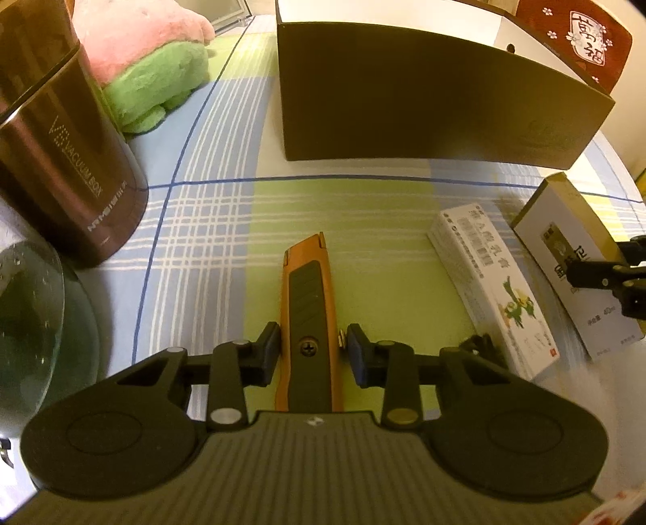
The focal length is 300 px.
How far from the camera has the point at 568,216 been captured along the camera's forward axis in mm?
156

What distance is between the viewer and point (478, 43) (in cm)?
14.1

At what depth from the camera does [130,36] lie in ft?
0.555

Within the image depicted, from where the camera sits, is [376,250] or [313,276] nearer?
[313,276]

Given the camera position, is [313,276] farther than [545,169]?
No

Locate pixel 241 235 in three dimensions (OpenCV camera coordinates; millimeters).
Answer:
(-52, -15, 207)

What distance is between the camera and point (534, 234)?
0.192 m

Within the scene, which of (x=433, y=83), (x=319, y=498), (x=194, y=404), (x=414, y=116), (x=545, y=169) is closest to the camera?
(x=319, y=498)

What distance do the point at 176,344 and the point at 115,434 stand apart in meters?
0.130

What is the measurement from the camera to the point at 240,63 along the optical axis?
1.087ft

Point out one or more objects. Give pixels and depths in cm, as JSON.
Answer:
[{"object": "orange knife", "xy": [308, 318], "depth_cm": 14.8}]

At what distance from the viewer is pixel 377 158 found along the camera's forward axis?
246mm

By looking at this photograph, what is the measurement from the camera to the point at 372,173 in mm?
238

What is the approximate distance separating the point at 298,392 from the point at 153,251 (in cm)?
14.8

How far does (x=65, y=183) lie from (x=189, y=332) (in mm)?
122

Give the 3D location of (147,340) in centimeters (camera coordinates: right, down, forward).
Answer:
(-10.7, 5.3, 16.6)

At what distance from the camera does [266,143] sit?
25.1cm

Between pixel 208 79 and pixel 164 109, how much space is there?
0.277ft
